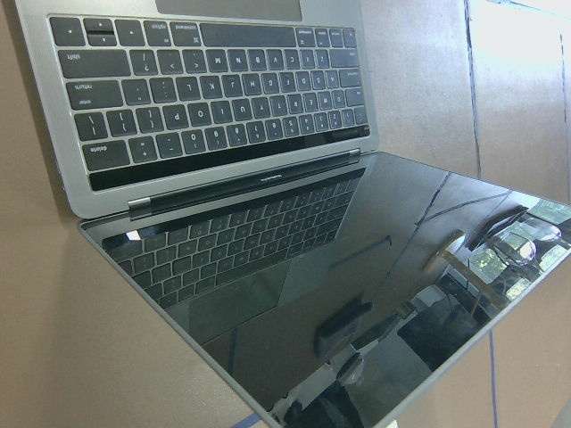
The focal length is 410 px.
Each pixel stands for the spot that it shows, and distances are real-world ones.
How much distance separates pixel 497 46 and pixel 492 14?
47 millimetres

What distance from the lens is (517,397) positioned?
0.714 metres

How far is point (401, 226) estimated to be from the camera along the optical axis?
28.1cm

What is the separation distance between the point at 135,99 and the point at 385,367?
0.222 metres

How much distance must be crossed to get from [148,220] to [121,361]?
0.096 m

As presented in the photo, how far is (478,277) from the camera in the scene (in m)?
0.219

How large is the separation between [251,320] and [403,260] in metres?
0.101

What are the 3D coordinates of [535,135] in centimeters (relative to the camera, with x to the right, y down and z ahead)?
(45.2, -14.7, 74.9)

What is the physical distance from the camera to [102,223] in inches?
10.29

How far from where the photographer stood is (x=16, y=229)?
235mm

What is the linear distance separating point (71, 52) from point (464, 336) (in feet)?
0.856

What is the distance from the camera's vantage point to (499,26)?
0.642 m

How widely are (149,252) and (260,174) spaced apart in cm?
13.1

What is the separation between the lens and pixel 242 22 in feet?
1.062

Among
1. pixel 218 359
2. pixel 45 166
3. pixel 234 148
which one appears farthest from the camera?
pixel 234 148

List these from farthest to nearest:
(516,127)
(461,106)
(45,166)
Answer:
(516,127), (461,106), (45,166)

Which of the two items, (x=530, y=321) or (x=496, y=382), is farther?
(x=530, y=321)

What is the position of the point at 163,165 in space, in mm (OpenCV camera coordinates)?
(-84, -35, 285)

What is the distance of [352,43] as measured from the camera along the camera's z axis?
40.7 centimetres

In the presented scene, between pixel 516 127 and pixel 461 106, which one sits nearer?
pixel 461 106

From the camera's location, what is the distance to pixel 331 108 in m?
0.389

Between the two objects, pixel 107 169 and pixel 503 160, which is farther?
pixel 503 160

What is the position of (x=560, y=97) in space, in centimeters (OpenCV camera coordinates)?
(55.6, -24.1, 83.6)
